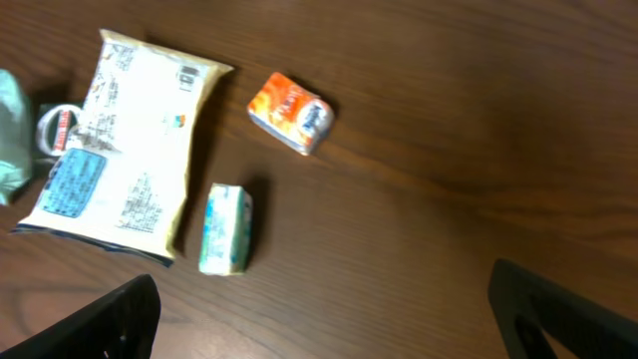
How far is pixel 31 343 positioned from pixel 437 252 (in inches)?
11.32

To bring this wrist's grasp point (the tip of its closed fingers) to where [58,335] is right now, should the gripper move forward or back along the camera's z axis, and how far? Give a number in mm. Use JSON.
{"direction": "back", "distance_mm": 31}

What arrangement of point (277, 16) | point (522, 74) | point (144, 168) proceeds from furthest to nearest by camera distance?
point (277, 16) > point (522, 74) > point (144, 168)

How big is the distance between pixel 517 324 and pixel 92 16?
510 mm

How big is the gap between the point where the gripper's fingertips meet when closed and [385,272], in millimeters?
215

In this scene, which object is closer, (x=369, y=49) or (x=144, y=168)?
(x=144, y=168)

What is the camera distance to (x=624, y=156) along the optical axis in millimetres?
300

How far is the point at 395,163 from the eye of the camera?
1.042 feet

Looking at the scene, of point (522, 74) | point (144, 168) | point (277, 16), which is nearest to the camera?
point (144, 168)

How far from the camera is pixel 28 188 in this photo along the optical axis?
1.133 ft

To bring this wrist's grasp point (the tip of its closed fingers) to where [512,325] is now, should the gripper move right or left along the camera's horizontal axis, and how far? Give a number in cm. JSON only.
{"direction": "right", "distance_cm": 5.2}

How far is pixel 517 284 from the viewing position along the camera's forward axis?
0.08 m

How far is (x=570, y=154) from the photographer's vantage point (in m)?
0.30

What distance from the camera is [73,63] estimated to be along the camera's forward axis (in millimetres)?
380

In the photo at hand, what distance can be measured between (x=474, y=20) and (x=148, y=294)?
0.39m

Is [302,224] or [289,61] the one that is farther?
[289,61]

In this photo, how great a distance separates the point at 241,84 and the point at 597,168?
0.36 m

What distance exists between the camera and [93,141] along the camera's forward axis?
29.6 cm

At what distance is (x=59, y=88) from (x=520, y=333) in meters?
0.48

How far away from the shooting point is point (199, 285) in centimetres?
30.6

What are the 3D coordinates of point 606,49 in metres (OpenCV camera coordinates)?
(0.296, -0.131, 0.326)

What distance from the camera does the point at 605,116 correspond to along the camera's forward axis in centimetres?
31.1

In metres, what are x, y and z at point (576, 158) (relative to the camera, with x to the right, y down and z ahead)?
(0.247, -0.019, 0.303)

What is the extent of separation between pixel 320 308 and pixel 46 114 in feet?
1.13

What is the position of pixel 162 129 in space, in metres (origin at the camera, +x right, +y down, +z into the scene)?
(-0.145, -0.047, 0.306)

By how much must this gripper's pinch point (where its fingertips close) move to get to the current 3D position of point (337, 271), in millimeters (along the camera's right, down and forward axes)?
(20, 51, 203)
